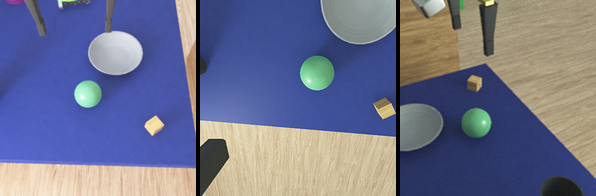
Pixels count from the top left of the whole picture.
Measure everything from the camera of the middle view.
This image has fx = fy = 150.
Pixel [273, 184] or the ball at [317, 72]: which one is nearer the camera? the ball at [317, 72]
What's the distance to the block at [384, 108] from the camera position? 11.9 inches
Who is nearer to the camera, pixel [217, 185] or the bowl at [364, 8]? the bowl at [364, 8]
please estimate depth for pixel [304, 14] 10.8 inches
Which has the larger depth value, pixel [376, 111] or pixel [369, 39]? pixel [376, 111]
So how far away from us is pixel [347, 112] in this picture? 13.8 inches
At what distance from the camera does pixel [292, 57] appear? 12.2 inches
